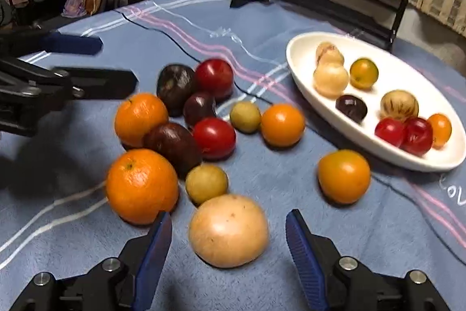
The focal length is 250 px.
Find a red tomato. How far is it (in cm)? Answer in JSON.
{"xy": [214, 135], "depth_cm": 17.7}
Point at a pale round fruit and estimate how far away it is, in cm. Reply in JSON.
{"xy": [207, 181], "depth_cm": 15.2}
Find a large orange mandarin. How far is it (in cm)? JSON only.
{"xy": [142, 188], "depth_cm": 12.8}
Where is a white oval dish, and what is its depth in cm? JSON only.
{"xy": [395, 72], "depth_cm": 30.6}
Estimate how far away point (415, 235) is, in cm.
14.3
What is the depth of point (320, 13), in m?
0.447
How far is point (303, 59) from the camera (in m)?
0.283
